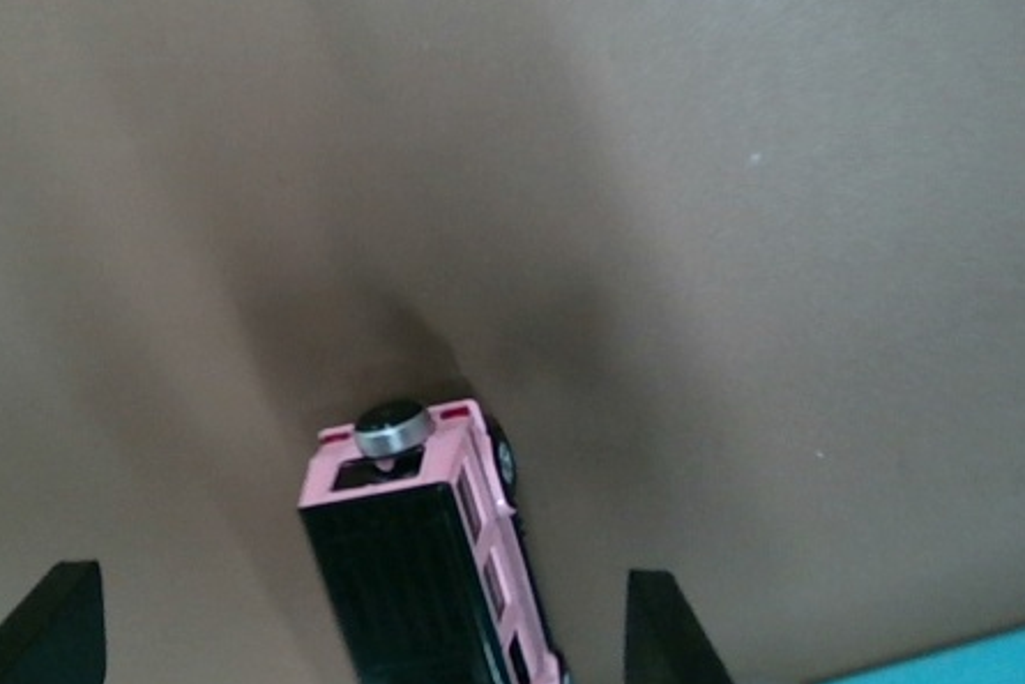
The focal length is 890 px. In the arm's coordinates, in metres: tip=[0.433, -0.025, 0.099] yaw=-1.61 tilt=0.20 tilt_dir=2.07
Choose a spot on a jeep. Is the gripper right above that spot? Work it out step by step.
Jeep: pixel (360, 611)
Spot straight below the gripper: (417, 479)
Error right in the picture: about -0.015 m
Error up in the picture: about -0.035 m
Picture right, in the arm's axes = (cos(yaw), sin(yaw)) = (cos(-1.61), sin(-1.61)) = (-0.039, -0.999)
Picture up, in the arm's axes = (-sin(yaw), cos(yaw)) = (0.999, -0.039)
Move = error right * picture right + error up * picture up = -0.015 * (-0.039, -0.999) + (-0.035) * (0.999, -0.039) = (-0.034, 0.016) m
Target = tip + move = (0.433, -0.025) + (-0.034, 0.016) = (0.399, -0.009) m
Length of the move = sqrt((-0.034)^2 + 0.016^2) = 0.038 m
Lined up (within 0.02 m)? 0.038 >= 0.02, so no
